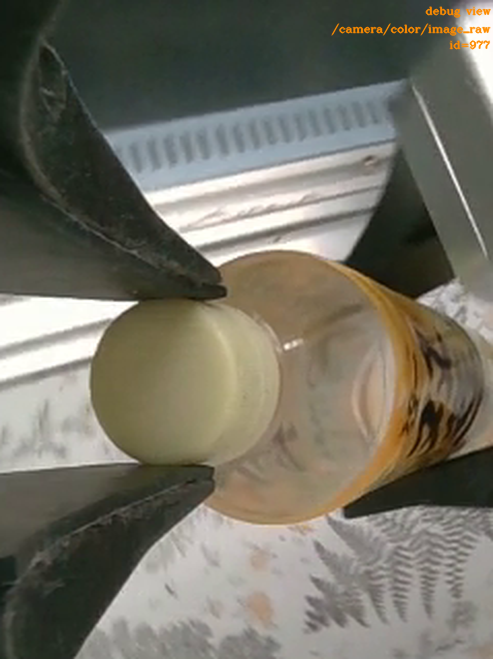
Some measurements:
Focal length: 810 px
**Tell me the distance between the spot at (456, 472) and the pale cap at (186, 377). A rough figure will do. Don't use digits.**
one hundred fourteen millimetres

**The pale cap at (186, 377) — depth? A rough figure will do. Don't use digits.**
one hundred twenty-five millimetres

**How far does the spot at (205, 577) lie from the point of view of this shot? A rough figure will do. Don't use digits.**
four hundred sixty-five millimetres

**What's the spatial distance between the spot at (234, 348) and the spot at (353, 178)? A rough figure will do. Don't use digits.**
four hundred twenty-four millimetres

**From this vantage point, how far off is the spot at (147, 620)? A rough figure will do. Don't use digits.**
four hundred fifty-three millimetres

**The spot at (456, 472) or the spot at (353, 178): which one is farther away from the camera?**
the spot at (353, 178)

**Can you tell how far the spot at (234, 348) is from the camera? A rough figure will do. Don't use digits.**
one hundred thirty-seven millimetres

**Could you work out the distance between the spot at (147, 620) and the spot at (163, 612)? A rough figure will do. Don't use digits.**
ten millimetres

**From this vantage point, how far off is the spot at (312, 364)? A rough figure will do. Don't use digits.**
one hundred seventy-four millimetres

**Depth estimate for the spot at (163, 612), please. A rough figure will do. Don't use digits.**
four hundred fifty-five millimetres

